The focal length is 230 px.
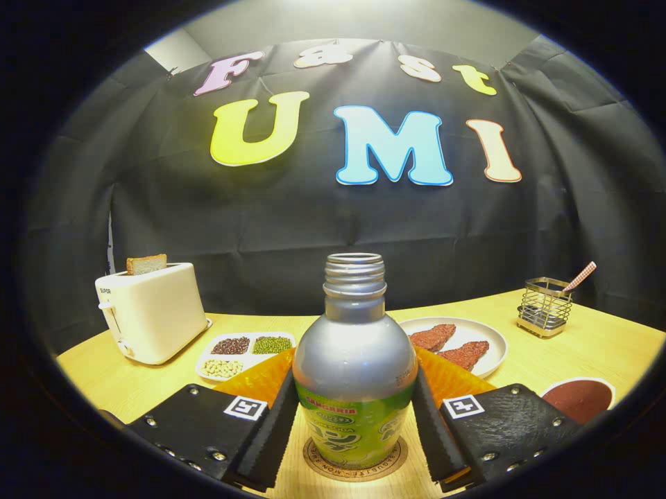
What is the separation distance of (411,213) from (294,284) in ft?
1.182

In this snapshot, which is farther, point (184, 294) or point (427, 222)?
point (427, 222)

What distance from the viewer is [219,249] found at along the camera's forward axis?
1.800 feet

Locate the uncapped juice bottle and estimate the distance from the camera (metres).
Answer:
(354, 360), 0.087 metres

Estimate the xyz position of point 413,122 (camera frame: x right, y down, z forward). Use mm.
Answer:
(226, -442, 550)

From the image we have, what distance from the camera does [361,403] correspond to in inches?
3.13

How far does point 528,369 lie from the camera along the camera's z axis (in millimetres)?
161

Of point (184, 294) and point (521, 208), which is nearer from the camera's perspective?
point (184, 294)

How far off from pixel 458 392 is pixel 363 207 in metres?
0.518

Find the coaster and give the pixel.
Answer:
(355, 475)

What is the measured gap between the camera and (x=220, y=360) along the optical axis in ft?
0.775

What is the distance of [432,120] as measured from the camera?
21.73 inches

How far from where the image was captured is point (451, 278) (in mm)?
559

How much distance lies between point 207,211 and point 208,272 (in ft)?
0.607

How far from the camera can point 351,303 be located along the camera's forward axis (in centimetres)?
9.7

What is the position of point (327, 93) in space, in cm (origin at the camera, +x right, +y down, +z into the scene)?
(-3.5, -55.5, 54.6)

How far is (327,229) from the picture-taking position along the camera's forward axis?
550 millimetres

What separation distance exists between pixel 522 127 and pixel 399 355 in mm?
1105

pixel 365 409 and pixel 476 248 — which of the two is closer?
pixel 365 409
